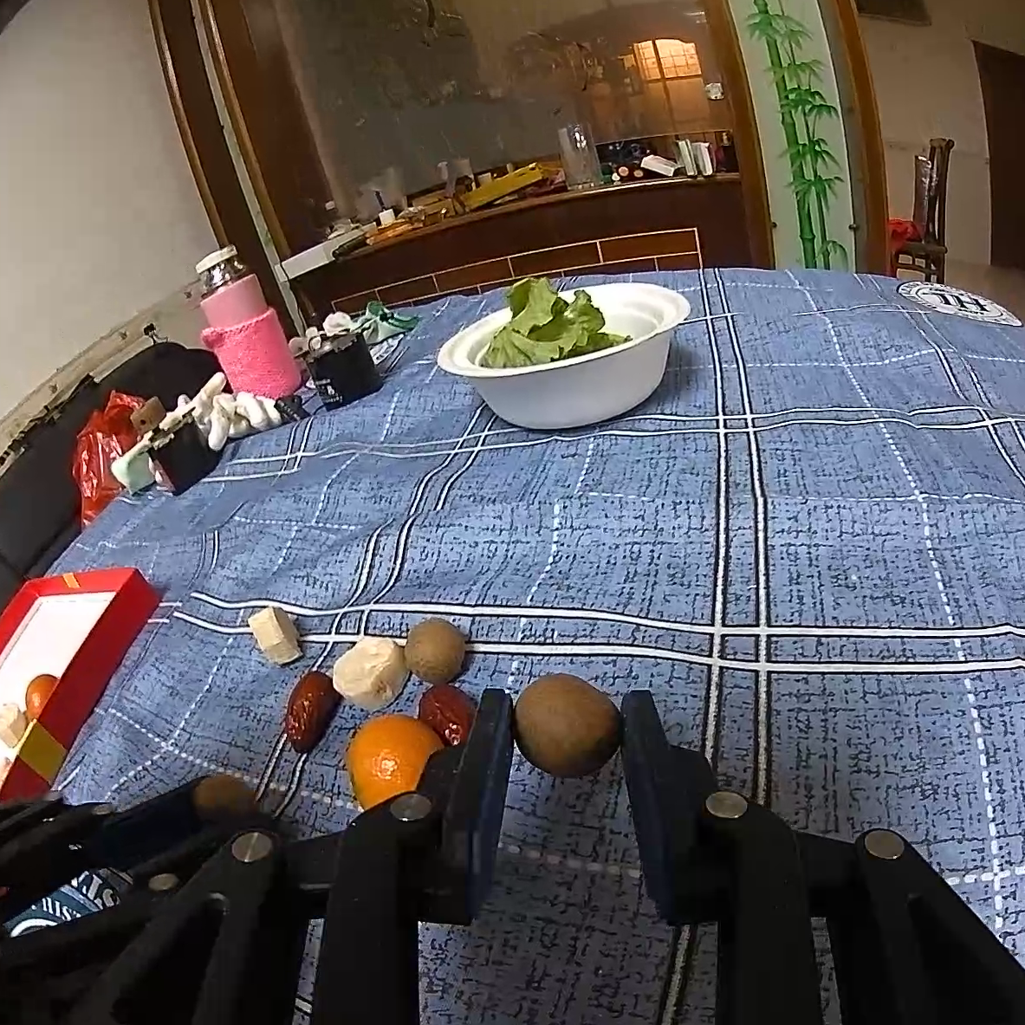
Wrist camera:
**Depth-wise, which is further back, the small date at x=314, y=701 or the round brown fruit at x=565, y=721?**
small date

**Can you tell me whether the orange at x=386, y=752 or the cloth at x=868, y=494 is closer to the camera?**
orange

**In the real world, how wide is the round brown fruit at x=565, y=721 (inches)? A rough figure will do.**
1

